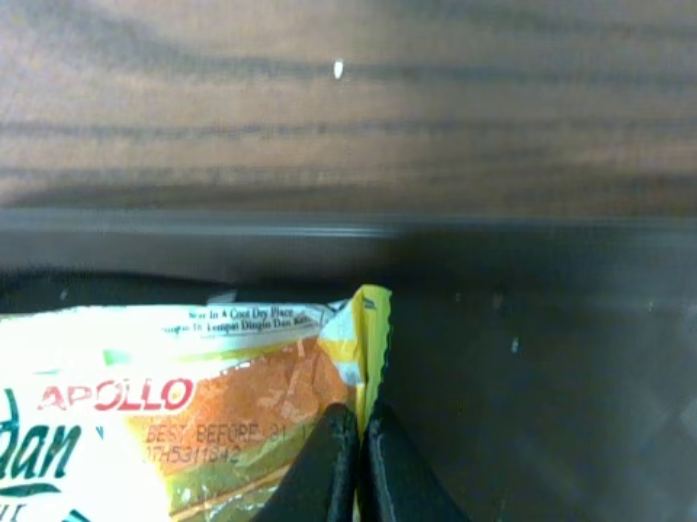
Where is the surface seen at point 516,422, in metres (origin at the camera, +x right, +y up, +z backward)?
(0.036, -0.034, -0.099)

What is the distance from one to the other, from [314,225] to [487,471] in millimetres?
63

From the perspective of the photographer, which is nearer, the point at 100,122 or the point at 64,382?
the point at 64,382

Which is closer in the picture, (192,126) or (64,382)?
(64,382)

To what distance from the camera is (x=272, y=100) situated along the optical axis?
0.122m

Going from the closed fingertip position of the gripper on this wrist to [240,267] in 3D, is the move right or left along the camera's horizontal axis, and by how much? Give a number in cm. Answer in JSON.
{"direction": "left", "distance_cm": 2.5}

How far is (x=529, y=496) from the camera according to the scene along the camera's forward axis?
9.6 centimetres

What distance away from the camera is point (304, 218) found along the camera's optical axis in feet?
0.340

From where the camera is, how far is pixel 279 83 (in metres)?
0.123

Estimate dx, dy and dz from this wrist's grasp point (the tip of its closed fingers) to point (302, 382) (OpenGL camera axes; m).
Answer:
(-0.010, 0.009, -0.002)

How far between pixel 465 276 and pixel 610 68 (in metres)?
0.063

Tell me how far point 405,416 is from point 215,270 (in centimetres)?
5.4

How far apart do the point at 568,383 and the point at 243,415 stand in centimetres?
6.9

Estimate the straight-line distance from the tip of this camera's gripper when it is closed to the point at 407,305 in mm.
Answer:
30

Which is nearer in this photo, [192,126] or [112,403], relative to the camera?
[112,403]

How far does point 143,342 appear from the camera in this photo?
10.2 centimetres

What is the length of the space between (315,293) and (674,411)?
8.0cm

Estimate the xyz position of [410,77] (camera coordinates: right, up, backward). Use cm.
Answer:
(1.6, 4.6, -11.9)

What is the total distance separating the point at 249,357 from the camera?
100 mm

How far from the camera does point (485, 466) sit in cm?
9.8

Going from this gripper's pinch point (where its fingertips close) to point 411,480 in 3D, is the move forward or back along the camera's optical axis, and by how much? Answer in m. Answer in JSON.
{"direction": "back", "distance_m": 0.032}

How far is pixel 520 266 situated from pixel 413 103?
0.048 m

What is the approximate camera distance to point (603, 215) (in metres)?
0.106

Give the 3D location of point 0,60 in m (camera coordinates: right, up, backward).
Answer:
(-0.100, 0.058, -0.136)

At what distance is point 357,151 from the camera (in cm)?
11.7
